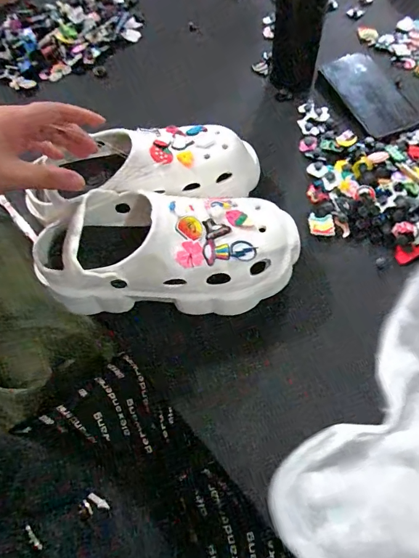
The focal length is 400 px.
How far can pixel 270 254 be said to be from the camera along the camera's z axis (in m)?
0.394

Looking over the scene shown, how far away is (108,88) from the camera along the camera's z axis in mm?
725

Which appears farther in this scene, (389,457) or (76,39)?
(76,39)

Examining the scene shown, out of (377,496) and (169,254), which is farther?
(169,254)

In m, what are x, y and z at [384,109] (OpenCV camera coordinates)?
(0.237, -0.231, 0.544)

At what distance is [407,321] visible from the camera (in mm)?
319

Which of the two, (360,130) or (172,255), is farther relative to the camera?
(360,130)

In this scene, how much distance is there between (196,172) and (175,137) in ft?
0.163

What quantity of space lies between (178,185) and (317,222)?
16.8cm

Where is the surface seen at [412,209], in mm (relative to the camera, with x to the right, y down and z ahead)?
(236, -80, 464)

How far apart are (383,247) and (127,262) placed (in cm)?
29.3

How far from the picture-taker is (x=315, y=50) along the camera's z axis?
22.54 inches

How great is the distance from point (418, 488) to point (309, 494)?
0.061m

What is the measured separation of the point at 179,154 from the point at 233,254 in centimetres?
14.0

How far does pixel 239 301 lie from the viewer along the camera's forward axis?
1.341ft

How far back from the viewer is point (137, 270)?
1.225ft

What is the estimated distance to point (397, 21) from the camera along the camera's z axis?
2.030ft

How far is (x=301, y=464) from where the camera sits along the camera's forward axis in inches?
9.44

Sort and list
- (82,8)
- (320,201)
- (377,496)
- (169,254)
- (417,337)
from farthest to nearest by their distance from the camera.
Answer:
(82,8) → (320,201) → (169,254) → (417,337) → (377,496)

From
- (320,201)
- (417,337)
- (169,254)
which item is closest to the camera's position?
(417,337)

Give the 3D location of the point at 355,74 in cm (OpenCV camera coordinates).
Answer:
(21.1, -29.5, 57.8)

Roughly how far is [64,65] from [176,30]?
0.224 m

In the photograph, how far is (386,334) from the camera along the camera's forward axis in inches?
12.67
